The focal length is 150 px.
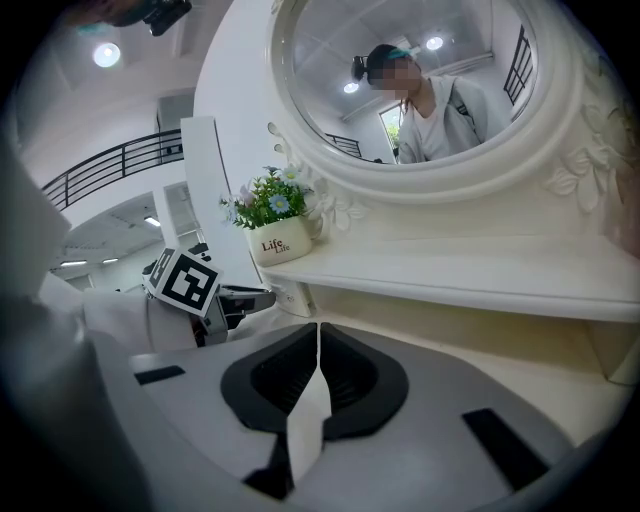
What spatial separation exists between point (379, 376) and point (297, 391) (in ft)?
0.181

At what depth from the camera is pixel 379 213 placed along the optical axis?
0.217m

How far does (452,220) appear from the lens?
0.146 meters

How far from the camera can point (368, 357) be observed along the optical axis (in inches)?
2.33

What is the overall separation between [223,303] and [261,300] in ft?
0.206

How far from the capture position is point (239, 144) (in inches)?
20.40

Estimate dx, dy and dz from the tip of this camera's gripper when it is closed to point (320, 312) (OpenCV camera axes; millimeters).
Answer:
(5, 50, 146)

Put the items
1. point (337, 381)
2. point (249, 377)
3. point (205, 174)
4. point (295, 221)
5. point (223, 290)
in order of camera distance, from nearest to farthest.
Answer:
1. point (249, 377)
2. point (337, 381)
3. point (223, 290)
4. point (295, 221)
5. point (205, 174)

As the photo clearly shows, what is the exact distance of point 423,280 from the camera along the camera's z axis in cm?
11.0

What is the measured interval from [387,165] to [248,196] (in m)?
0.251

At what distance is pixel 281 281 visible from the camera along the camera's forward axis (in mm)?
259

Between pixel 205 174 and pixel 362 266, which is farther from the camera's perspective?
pixel 205 174

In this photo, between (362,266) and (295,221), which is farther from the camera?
(295,221)

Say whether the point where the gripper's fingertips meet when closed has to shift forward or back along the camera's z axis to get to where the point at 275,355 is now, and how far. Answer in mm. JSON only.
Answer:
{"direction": "back", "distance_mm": 45}

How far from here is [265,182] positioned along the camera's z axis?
0.845 feet

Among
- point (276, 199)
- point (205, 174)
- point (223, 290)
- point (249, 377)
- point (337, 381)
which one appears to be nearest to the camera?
point (249, 377)

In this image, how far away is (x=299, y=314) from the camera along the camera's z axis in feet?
0.845

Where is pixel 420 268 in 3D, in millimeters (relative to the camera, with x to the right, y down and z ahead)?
(96, 15, 131)

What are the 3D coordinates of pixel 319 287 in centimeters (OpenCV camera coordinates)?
(-0.3, 5.9, 25.7)

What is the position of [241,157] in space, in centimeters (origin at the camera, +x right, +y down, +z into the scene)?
(-34.3, -41.3, 54.3)

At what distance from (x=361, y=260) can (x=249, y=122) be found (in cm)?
59.0

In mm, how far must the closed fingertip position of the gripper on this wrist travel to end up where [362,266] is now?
97

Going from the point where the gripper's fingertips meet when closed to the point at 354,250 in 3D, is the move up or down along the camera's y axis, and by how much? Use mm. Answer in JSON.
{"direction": "up", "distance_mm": 58}

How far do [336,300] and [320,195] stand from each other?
203 mm

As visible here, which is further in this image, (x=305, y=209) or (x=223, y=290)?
(x=305, y=209)

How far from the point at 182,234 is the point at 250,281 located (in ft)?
8.845

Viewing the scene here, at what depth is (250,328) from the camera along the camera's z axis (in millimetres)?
258
